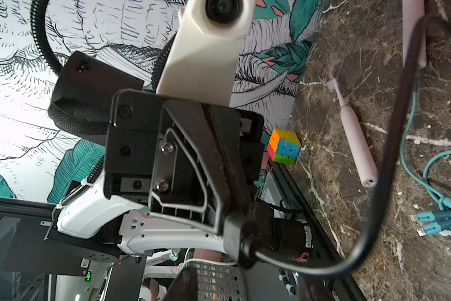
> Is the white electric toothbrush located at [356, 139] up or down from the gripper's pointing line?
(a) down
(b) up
(a) down
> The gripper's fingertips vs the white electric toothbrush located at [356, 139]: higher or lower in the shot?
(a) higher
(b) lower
(b) lower
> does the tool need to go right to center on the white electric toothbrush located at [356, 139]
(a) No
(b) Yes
(b) Yes
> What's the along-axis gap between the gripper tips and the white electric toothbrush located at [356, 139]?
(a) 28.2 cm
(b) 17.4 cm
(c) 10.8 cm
(a) 28.2 cm
